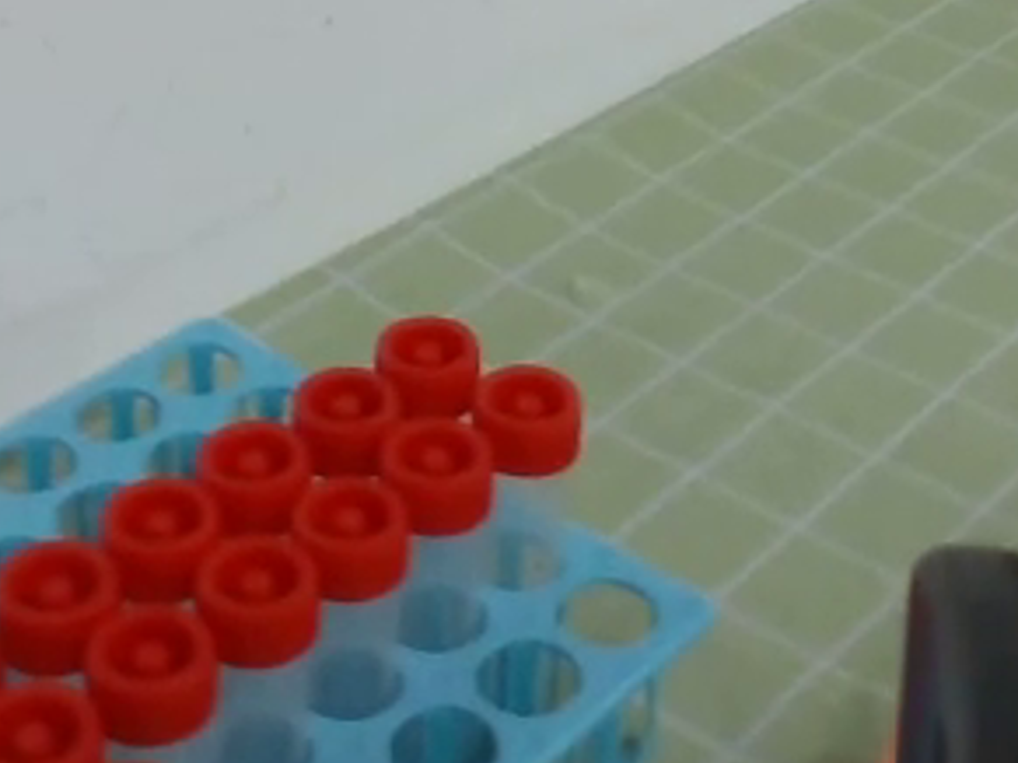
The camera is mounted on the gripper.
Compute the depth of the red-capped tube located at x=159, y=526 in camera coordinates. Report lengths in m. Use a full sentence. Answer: The range from the camera to the red-capped tube located at x=159, y=526 is 0.498 m.
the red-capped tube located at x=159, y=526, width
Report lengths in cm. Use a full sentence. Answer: The estimated width of the red-capped tube located at x=159, y=526 is 2.6 cm.
